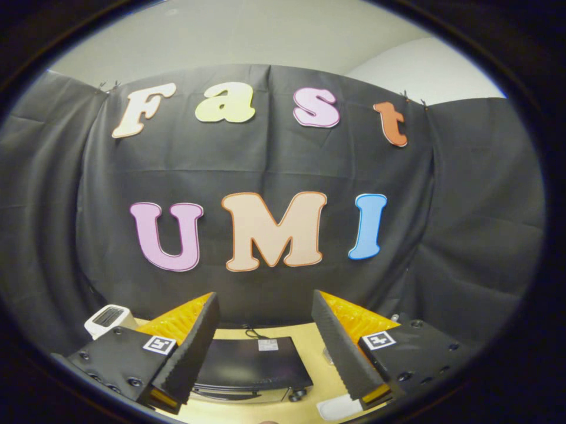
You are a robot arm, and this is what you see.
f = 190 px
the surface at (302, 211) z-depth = 66 centimetres.
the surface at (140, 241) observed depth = 57 centimetres.
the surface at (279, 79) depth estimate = 65 centimetres.
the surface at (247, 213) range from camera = 62 centimetres.
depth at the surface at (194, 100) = 59 centimetres.
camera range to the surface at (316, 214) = 67 centimetres.
